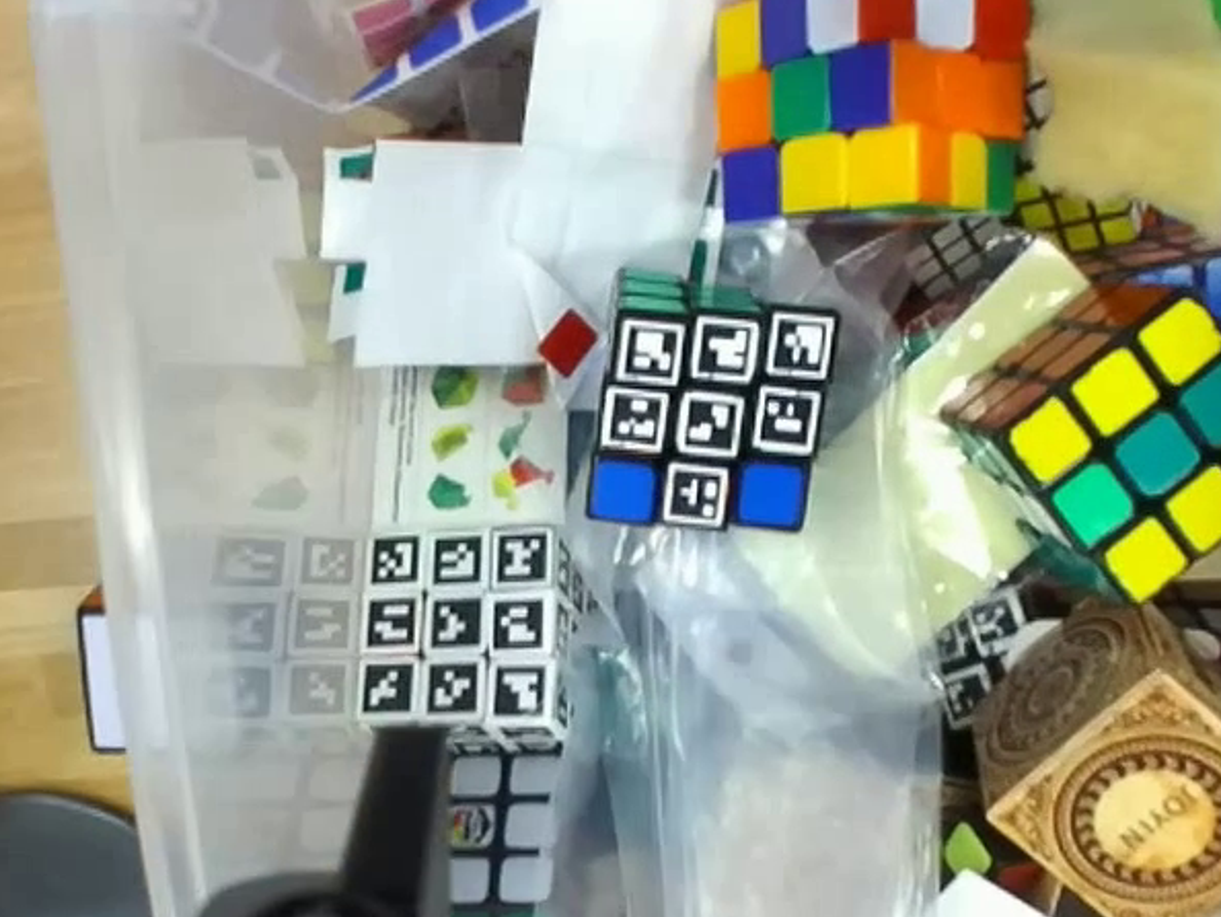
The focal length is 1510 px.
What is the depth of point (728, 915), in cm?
39.8
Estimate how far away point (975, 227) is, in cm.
41.9
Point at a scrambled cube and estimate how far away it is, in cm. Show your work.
Position in the image: (1121, 418)
Edges: (1044, 328), (1218, 544)
Size in the image = sqrt((1218 - 1044)^2 + (544 - 328)^2) = 277 px
Actual size: about 6.9 cm
Depth = focal length * actual size / size in the image = 1510 * 6.9 / 277 = 37.6 cm
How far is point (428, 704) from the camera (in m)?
0.41
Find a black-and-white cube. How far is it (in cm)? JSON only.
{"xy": [792, 408], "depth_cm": 37.3}
